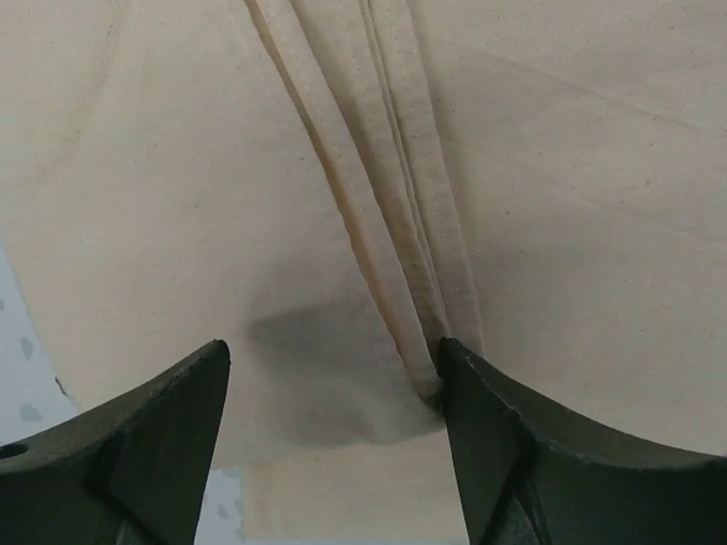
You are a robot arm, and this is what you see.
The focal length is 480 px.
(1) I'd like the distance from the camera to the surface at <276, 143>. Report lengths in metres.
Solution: 0.144
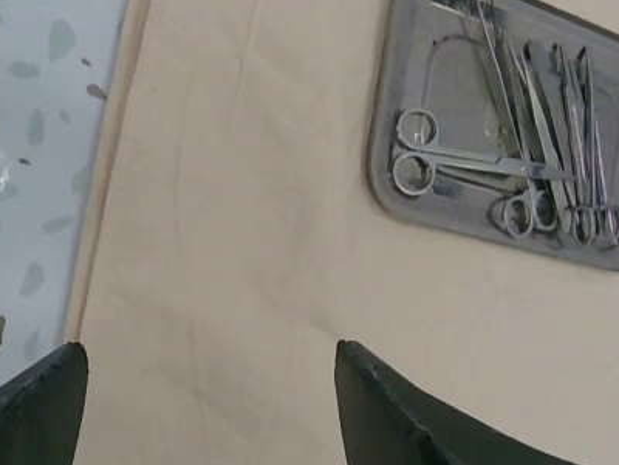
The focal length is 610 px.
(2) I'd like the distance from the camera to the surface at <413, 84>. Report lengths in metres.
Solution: 0.387
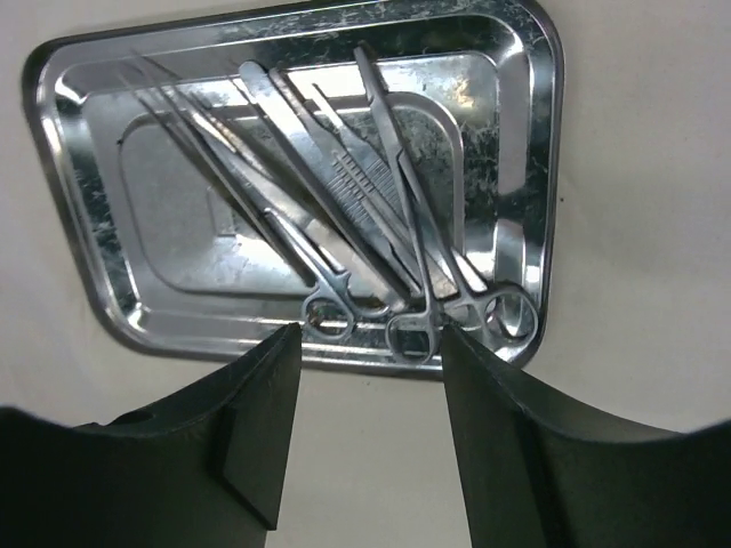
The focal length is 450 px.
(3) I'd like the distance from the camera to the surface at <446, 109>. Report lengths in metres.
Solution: 0.179
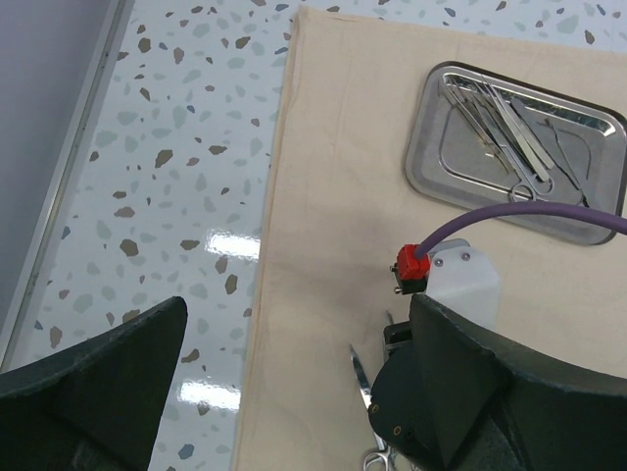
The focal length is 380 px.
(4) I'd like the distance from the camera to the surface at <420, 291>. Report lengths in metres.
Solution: 0.258
